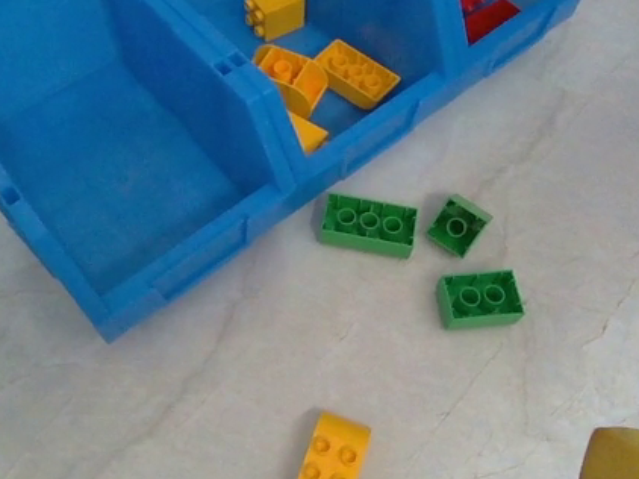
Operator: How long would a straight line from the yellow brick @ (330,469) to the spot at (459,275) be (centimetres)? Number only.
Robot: 14.8
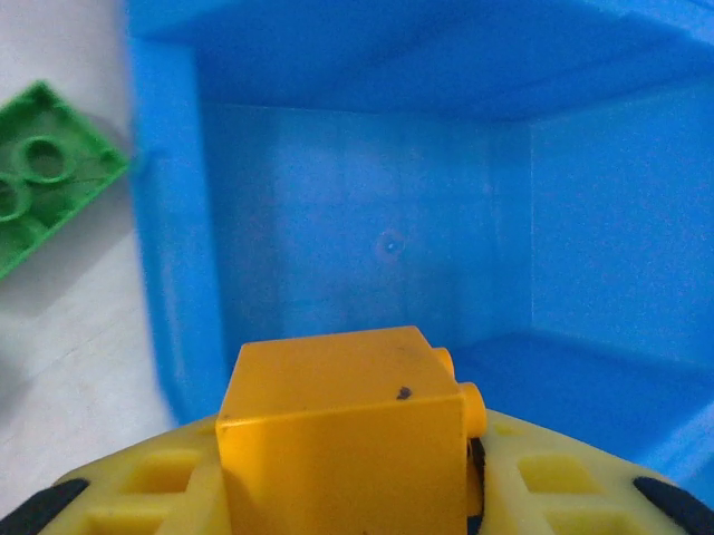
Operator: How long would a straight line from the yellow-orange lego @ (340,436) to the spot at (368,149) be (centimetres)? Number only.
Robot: 15.8
